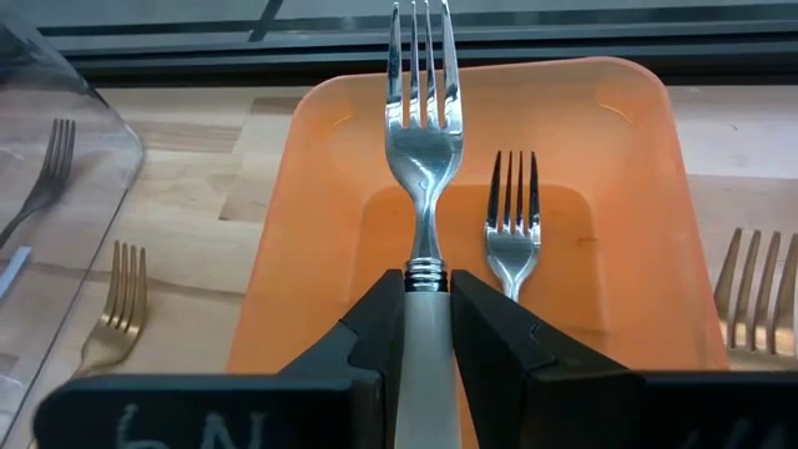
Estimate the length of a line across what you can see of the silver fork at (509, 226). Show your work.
Real size ~ 2.3 cm
Edges: (485, 226), (540, 226)
Size in the image = 540 - 485 = 55 px
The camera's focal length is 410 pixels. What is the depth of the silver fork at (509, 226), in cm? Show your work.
Depth = focal length * real size / size in the image = 410 * 2.3 / 55 = 17.1 cm
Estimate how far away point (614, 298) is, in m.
0.163
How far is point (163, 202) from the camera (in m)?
0.238
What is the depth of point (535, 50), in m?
0.212
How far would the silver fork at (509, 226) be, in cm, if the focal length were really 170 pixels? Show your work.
Depth = focal length * real size / size in the image = 170 * 2.3 / 55 = 7.1 cm
